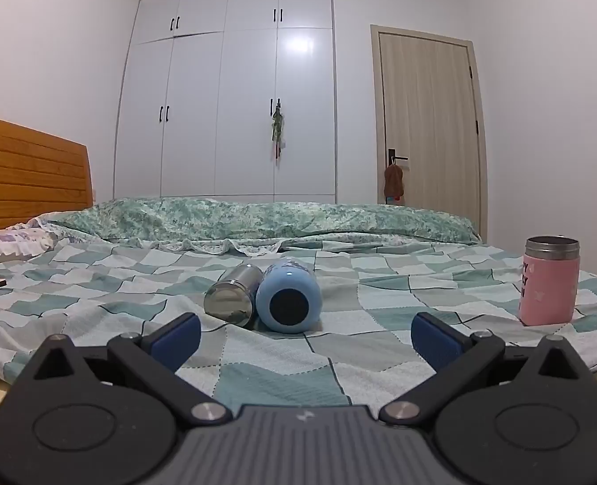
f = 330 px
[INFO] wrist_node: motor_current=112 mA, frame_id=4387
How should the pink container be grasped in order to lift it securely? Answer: Around its sides, keeping it upright.
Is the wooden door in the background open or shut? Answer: The wooden door is shut.
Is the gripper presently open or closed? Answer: It is open.
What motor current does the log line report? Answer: 112 mA
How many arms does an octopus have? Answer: An octopus has eight arms.
how far between the steel cup @ [234, 295] and the rolled green quilt @ [264, 217]
In metres, please. Answer: 0.8
